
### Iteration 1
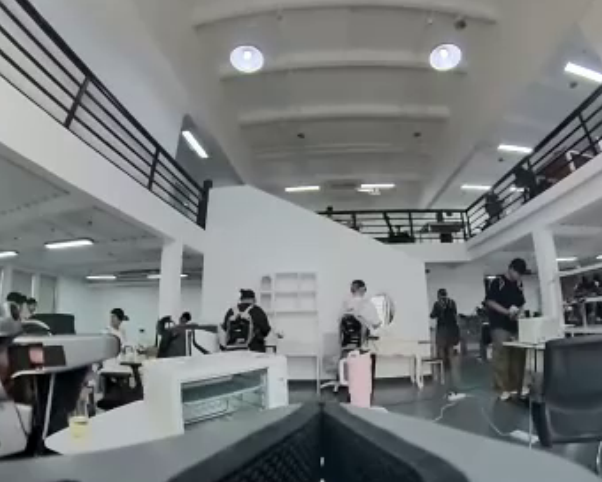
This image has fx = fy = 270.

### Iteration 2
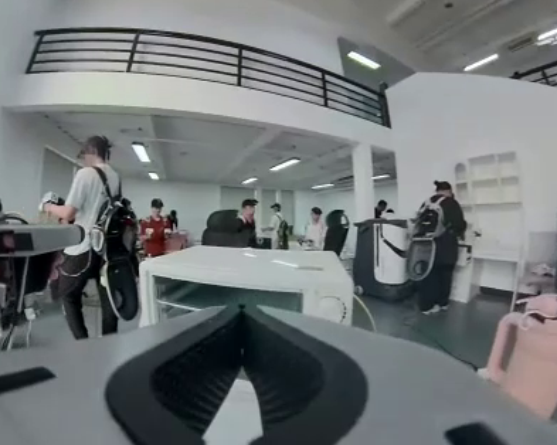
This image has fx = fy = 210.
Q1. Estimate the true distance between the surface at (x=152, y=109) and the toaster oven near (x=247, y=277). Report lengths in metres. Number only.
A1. 2.70

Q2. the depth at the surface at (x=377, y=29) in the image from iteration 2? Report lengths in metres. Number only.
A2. 3.90

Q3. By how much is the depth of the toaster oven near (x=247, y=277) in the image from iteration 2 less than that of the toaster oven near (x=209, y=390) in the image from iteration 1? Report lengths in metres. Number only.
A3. 0.37

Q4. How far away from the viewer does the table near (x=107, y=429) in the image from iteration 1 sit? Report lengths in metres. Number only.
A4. 0.77

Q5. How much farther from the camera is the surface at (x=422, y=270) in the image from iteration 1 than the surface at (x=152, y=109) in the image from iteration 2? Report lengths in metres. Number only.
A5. 2.33

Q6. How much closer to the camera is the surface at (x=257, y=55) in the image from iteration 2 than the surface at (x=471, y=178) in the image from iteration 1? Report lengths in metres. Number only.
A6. 4.66

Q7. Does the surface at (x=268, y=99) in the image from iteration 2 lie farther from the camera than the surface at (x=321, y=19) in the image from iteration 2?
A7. No

